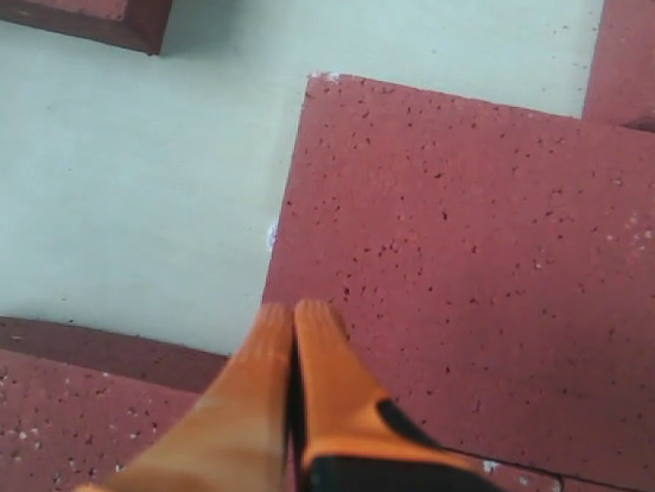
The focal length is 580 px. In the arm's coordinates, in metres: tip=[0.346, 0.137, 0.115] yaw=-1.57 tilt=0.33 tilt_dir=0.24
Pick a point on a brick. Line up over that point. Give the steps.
Brick: at (493, 245)
Spot straight below the gripper: (311, 272)
Error right in the image ≈ 0.061 m
Error up in the image ≈ 0.011 m
Image right, in the arm's axes = (cos(yaw), sin(yaw)) = (cos(-1.57), sin(-1.57)) = (0.001, -1.000)
Image up, in the arm's axes = (-sin(yaw), cos(yaw)) = (1.000, 0.001)
Move = error right × image right + error up × image up = 0.061 × (0.001, -1.000) + 0.011 × (1.000, 0.001) = (0.011, -0.061) m
Goal = tip + move = (0.346, 0.137) + (0.011, -0.061) = (0.357, 0.076) m
Distance to move = √(0.011² + (-0.061)²) = 0.062 m
Lined up before the move (within 0.02 m)? 0.062 ≥ 0.02, so no
